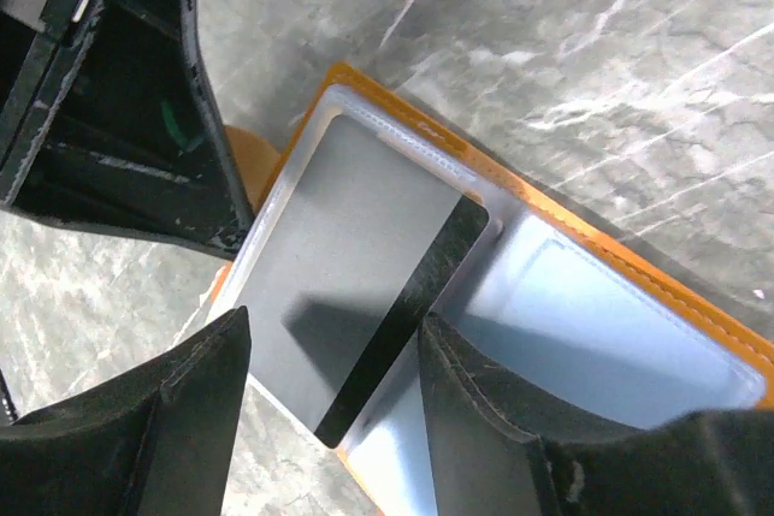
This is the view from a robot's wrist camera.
Scanning the image from right to left, is the grey credit card at pixel (349,261) passed before the pale blue pocket at pixel (602,333)? Answer in JSON.
Answer: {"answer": "no"}
When passing the pale blue pocket at pixel (602,333) over to the grey credit card at pixel (349,261), does the object travel rightward in the photo? Answer in JSON.
Answer: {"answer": "no"}
